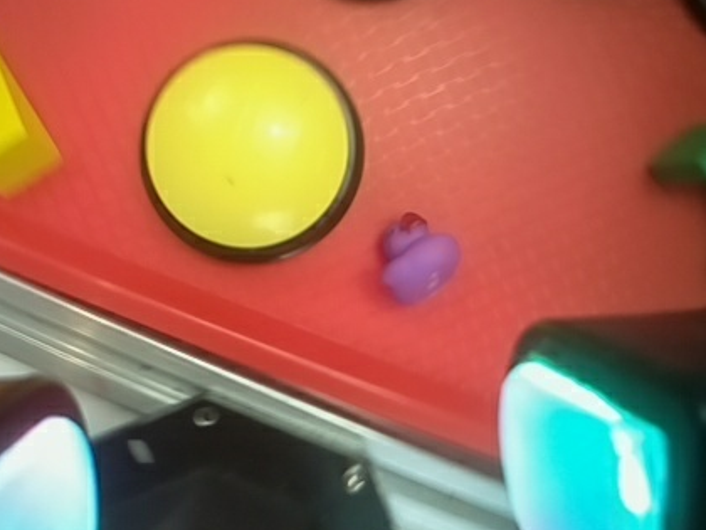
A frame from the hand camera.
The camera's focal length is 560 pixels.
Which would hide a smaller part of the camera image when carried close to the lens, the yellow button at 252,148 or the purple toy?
the purple toy
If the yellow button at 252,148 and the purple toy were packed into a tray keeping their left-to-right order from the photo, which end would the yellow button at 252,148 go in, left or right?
left
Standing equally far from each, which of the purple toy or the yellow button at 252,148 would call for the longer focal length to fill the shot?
the purple toy
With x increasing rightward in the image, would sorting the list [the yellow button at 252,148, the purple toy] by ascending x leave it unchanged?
yes
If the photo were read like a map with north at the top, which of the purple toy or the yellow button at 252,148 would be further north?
the yellow button
